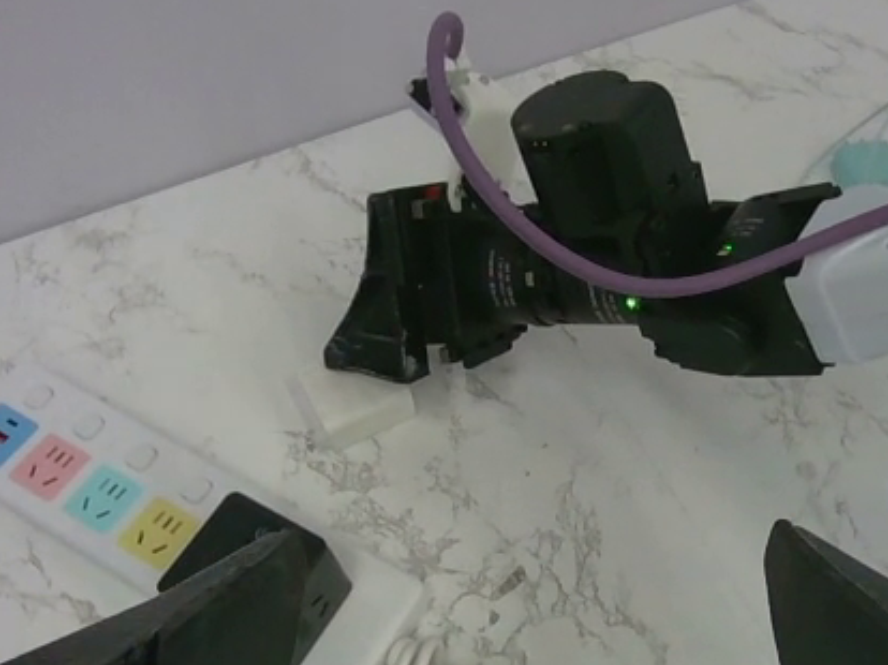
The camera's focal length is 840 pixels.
### With a reach of 20 cm from the fingertips, would the gripper be able to touch the black cube socket at (241, 520) without moving the arm? (yes/no)
No.

### With the white power strip at (61, 455) as the goal, is the required motion of the black cube socket at (241, 520) to the left or to the right in the image?
left

